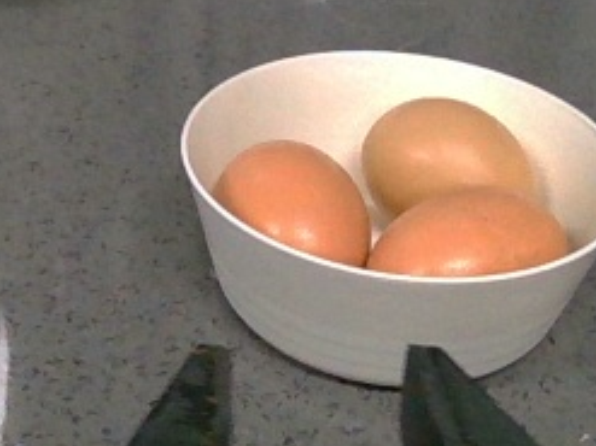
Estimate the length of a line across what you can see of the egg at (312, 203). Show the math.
Actual span: about 4.4 cm
Edges: (233, 159), (370, 235)
Apparent span = sqrt((370 - 233)^2 + (235 - 159)^2) = 157 px
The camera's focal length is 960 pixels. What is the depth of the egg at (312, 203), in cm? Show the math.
Distance from the camera = focal length * actual span / apparent span = 960 * 4.4 / 157 = 26.9 cm
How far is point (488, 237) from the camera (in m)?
0.232
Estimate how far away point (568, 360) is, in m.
0.258
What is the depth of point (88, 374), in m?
0.250
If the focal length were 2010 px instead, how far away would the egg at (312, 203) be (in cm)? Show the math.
Distance from the camera = focal length * actual span / apparent span = 2010 * 4.4 / 157 = 56.3 cm
